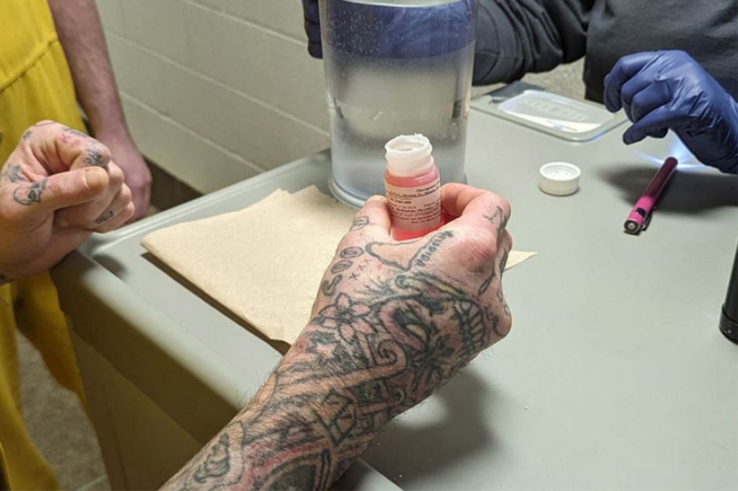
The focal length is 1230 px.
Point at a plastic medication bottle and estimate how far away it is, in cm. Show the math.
Pixel: (412, 187)
Opposite edges: (407, 136), (416, 237)
Size in pixels = √((416 - 407)² + (237 - 136)²) = 101 px
True size ≈ 5.8 cm
Depth = focal length × true size / size in pixels = 1230 × 5.8 / 101 = 70.6 cm
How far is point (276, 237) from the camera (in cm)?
85.6
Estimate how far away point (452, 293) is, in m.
0.659
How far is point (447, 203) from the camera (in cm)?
72.2
